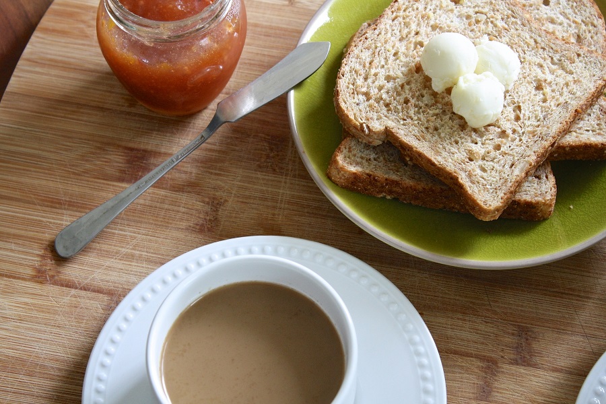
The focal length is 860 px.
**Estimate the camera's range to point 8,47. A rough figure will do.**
48 centimeters

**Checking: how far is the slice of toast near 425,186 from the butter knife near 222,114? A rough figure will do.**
11 centimeters

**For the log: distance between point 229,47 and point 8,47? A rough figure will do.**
15 centimeters

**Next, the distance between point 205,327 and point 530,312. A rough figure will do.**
15 centimeters

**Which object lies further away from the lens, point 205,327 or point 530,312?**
point 530,312

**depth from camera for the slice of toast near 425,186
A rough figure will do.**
40 centimeters

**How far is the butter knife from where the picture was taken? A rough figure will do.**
43 centimeters

